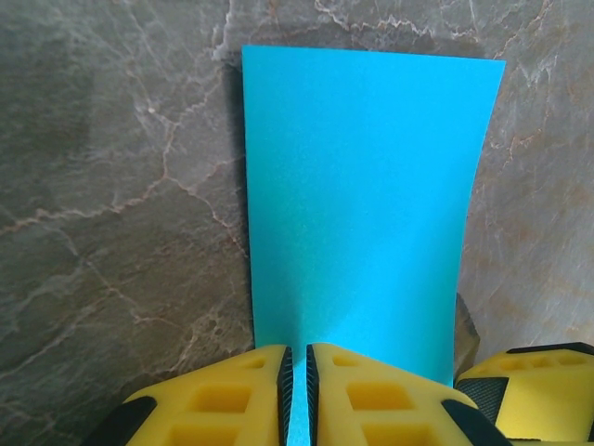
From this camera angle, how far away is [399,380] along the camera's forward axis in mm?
70

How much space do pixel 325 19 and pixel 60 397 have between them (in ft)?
0.29

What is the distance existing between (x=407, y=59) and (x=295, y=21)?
0.117 ft

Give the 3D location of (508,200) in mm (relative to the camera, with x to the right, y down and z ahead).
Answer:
(94, -10, 159)

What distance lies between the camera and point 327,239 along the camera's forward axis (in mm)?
92

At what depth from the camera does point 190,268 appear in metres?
0.07

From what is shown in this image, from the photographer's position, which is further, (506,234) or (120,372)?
(506,234)

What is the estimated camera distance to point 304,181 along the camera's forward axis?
0.08 metres

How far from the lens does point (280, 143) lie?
7.6 cm

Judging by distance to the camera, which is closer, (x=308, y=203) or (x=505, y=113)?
(x=308, y=203)

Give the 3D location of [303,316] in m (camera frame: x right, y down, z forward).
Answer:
(0.003, 0.024, 0.094)

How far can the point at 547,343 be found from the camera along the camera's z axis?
26.4 centimetres

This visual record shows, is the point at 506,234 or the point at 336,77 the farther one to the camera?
the point at 506,234

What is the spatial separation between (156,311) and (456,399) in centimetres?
5.6

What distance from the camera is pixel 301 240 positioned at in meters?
0.09

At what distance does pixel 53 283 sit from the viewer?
0.186 ft

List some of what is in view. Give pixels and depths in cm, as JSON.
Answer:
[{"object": "paper", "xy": [372, 186], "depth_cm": 9.7}]

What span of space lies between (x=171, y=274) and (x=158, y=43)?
40 mm
